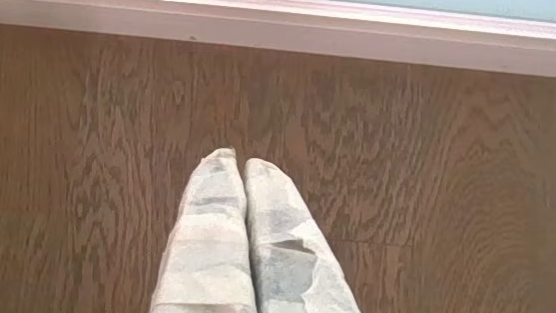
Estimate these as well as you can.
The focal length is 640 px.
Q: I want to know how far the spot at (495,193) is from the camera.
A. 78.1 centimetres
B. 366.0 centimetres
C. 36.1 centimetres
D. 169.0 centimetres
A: A
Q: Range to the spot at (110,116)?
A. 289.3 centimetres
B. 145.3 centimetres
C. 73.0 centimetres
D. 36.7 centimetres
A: C
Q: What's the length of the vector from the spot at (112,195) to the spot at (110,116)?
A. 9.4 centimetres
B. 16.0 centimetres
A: A
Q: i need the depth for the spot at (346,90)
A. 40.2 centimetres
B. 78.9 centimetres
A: B
